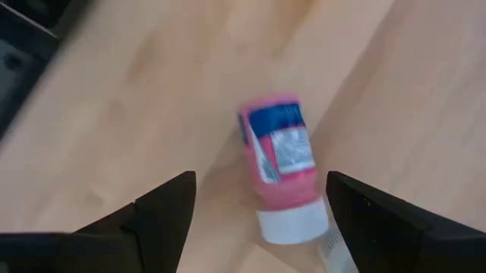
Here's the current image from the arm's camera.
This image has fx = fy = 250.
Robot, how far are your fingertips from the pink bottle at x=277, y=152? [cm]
About 2.6cm.
